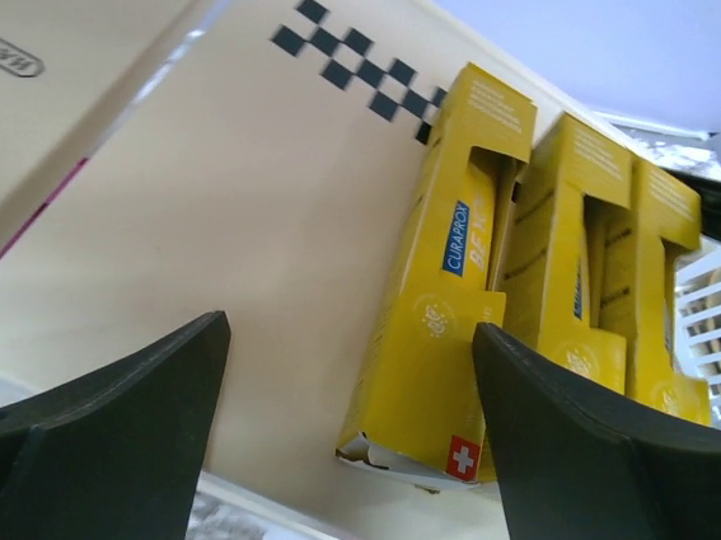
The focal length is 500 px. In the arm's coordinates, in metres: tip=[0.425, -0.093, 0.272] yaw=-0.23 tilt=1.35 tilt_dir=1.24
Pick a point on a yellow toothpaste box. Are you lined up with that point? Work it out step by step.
Yellow toothpaste box: pixel (413, 427)
Spot straight below the gripper: (321, 357)
Gap right in the picture ≈ 0.018 m
Gap up in the picture ≈ -0.026 m
Picture right, in the arm's axes = (cos(yaw), sin(yaw)) = (cos(-0.23), sin(-0.23)) = (0.974, -0.228)
Picture up, in the arm's axes = (-sin(yaw), cos(yaw)) = (0.228, 0.974)
Move = gap right × picture right + gap up × picture up = 0.018 × (0.974, -0.228) + (-0.026) × (0.228, 0.974) = (0.012, -0.029) m
Goal = tip + move = (0.425, -0.093) + (0.012, -0.029) = (0.437, -0.122) m
Length of the move = √(0.012² + (-0.029)²) = 0.031 m
Lined up (within 0.02 m)? 0.031 ≥ 0.02, so no
